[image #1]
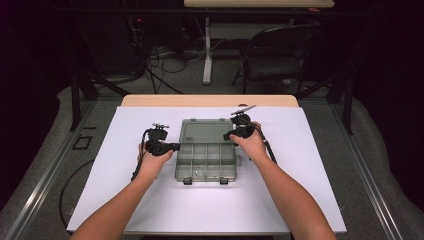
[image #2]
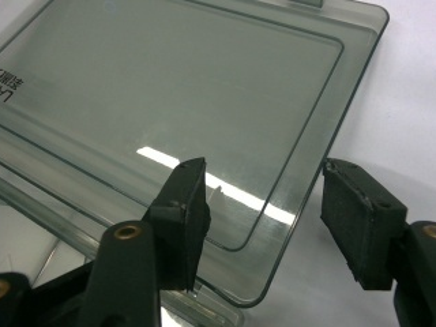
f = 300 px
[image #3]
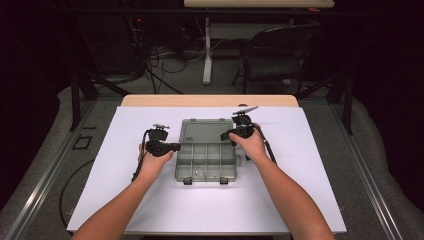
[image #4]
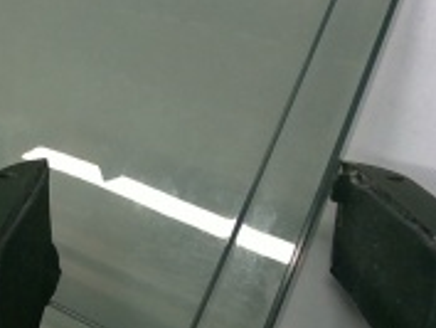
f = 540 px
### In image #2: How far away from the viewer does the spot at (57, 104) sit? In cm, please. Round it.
About 17 cm.

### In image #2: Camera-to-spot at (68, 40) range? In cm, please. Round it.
About 18 cm.

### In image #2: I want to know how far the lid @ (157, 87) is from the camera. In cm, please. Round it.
About 16 cm.

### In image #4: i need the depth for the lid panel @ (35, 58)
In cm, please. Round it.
About 14 cm.

